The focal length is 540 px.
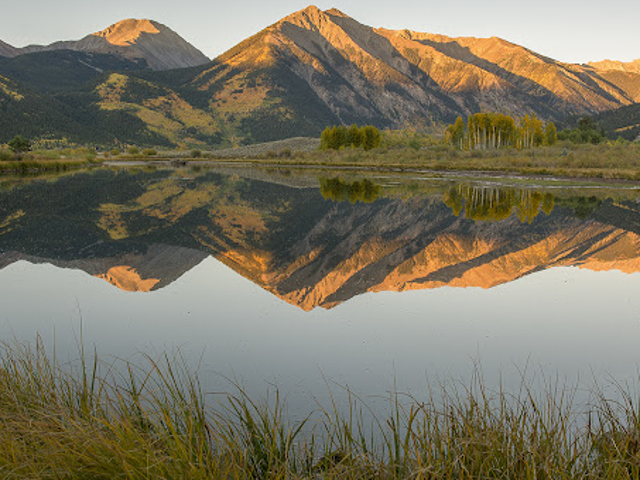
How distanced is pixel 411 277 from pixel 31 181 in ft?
150

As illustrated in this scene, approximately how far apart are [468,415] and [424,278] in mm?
10168

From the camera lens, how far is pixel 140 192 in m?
41.6

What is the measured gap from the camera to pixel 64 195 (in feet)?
123

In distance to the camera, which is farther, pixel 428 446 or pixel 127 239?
pixel 127 239

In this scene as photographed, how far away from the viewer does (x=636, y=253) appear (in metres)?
18.3

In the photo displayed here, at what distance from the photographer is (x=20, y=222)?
24.0 meters

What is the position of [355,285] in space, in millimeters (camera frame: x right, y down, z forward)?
(924, 1180, 13916)

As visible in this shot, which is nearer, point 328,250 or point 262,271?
point 262,271

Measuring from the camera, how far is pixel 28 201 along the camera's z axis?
32.9 meters

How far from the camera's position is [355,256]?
18.0m

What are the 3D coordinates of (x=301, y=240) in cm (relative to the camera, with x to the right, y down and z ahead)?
(-70, 2, 2114)

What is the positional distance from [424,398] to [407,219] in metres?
20.6

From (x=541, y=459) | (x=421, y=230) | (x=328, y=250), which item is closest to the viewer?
(x=541, y=459)

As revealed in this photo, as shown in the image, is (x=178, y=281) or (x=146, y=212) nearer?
(x=178, y=281)

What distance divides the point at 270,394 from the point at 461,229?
1779 cm

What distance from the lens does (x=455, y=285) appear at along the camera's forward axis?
46.3 feet

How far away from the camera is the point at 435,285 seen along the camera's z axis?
14067 mm

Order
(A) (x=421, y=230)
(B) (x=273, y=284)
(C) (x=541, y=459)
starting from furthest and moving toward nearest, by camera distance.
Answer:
1. (A) (x=421, y=230)
2. (B) (x=273, y=284)
3. (C) (x=541, y=459)

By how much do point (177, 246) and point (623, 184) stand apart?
4286 centimetres

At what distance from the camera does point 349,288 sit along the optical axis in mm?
13525

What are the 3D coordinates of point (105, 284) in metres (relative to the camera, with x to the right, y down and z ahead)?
(-5.34, 1.10, 13.67)

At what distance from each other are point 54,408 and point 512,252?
54.2 ft
